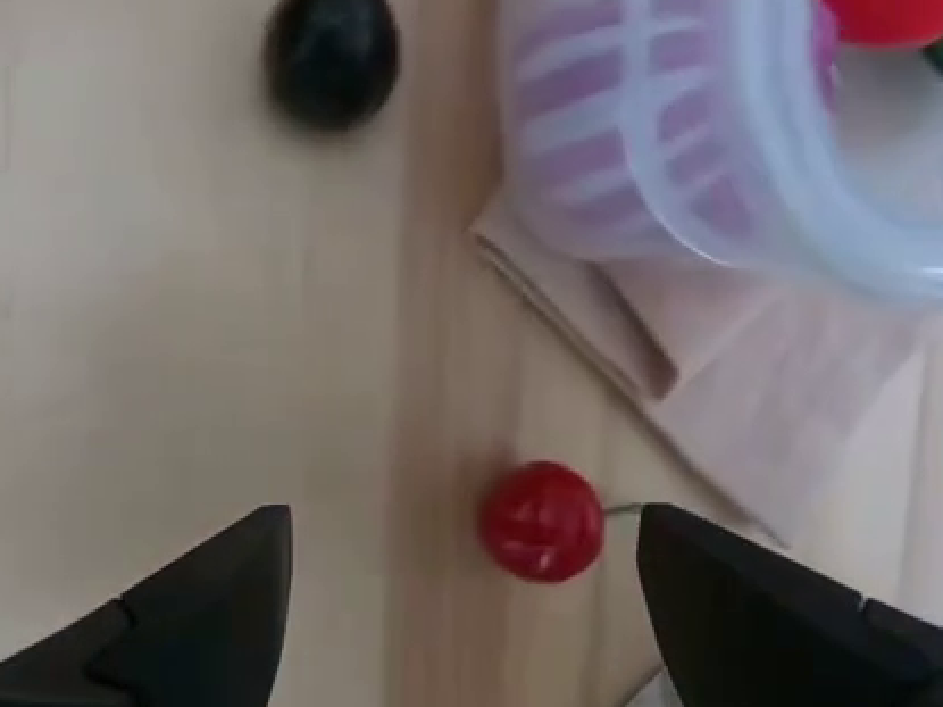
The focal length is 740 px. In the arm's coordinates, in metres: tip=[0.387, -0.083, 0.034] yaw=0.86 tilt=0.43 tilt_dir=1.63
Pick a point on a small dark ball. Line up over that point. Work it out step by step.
Small dark ball: at (330, 53)
Spot straight below the gripper: (407, 496)
Offset right in the image ≈ -0.019 m
Offset up in the image ≈ 0.074 m
Image right, in the arm's axes = (cos(yaw), sin(yaw)) = (cos(0.86), sin(0.86)) = (0.652, 0.758)
Image up, in the arm's axes = (-sin(yaw), cos(yaw)) = (-0.758, 0.652)
Move = offset right × image right + offset up × image up = -0.019 × (0.652, 0.758) + 0.074 × (-0.758, 0.652) = (-0.068, 0.034) m
Goal = tip + move = (0.387, -0.083) + (-0.068, 0.034) = (0.319, -0.049) m
Length of the move = √((-0.068)² + 0.034²) = 0.076 m
Lined up to begin with (within 0.02 m)? 0.076 ≥ 0.02, so no
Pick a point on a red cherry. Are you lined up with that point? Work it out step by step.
Red cherry: at (541, 517)
Spot straight below the gripper: (407, 496)
Offset right in the image ≈ 0.020 m
Offset up in the image ≈ -0.002 m
Image right, in the arm's axes = (cos(yaw), sin(yaw)) = (cos(0.86), sin(0.86)) = (0.652, 0.758)
Image up, in the arm's axes = (-sin(yaw), cos(yaw)) = (-0.758, 0.652)
Move = offset right × image right + offset up × image up = 0.020 × (0.652, 0.758) + (-0.002) × (-0.758, 0.652) = (0.015, 0.014) m
Goal = tip + move = (0.387, -0.083) + (0.015, 0.014) = (0.402, -0.069) m
Length of the move = √(0.015² + 0.014²) = 0.021 m
Lined up (within 0.02 m)? 0.021 ≥ 0.02, so no
